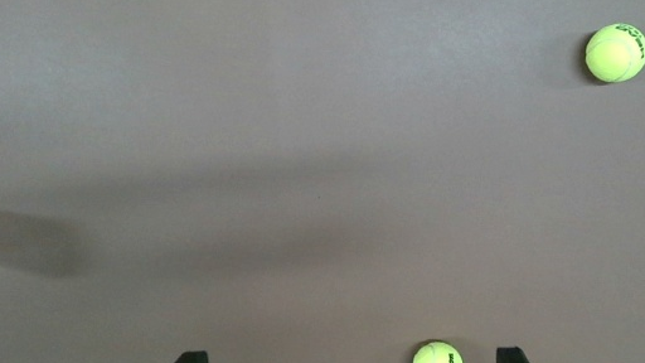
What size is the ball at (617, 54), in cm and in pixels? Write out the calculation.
Real size ≈ 6.5 cm
Opposite edges: (596, 33), (636, 73)
Size in the image = √((636 − 596)² + (73 − 33)²) = 57 px
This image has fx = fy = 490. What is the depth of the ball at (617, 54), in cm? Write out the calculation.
Depth = focal length × real size / size in the image = 490 × 6.5 / 57 = 55.9 cm
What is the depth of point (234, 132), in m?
0.616
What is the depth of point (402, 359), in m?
0.675
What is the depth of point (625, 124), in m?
0.617
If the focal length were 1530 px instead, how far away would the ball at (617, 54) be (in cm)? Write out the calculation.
Depth = focal length × real size / size in the image = 1530 × 6.5 / 57 = 174.5 cm
